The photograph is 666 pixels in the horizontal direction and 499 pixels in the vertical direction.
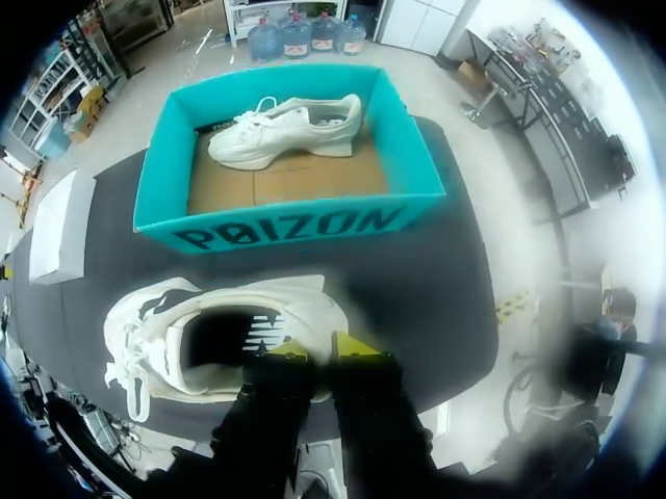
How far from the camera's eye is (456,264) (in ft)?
1.30

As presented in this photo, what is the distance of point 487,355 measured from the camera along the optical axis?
0.37 m

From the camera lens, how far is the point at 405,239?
1.290 ft

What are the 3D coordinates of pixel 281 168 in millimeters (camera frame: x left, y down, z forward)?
(84, -158, 391)

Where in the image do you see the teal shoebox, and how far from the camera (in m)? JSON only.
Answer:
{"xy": [291, 225], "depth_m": 0.281}

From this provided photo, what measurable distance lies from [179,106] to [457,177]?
0.63m

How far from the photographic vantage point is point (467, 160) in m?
1.41

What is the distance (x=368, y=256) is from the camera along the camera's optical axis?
1.250 feet

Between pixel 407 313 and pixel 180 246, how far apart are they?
0.40m

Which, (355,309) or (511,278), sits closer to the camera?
(355,309)

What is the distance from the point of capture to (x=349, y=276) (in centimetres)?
37.2

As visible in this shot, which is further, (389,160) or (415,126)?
(389,160)

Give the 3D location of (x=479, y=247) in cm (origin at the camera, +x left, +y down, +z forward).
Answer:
(-34.7, -0.9, 40.9)

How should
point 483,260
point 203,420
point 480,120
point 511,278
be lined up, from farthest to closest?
point 480,120 > point 511,278 > point 483,260 > point 203,420

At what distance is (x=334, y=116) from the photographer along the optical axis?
367 mm

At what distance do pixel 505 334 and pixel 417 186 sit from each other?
1668mm

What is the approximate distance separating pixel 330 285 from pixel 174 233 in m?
0.26

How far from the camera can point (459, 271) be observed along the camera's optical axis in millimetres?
393
